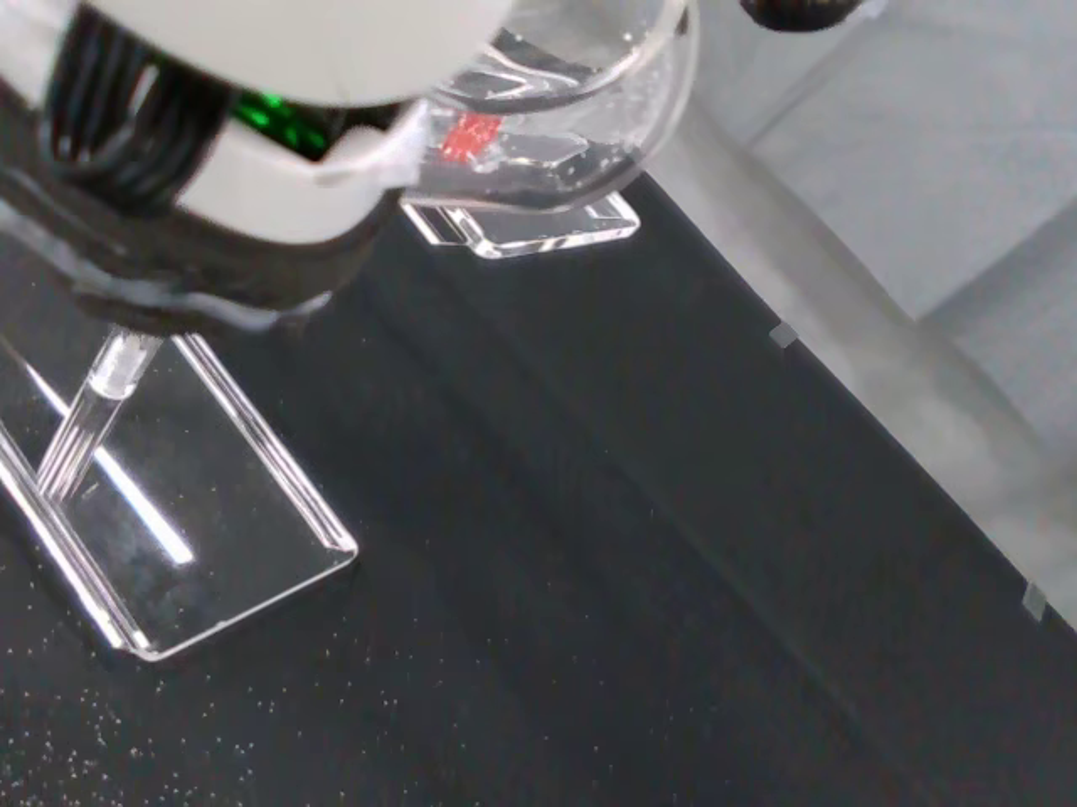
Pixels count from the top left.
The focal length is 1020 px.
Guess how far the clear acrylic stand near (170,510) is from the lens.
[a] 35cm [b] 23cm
[a] 35cm
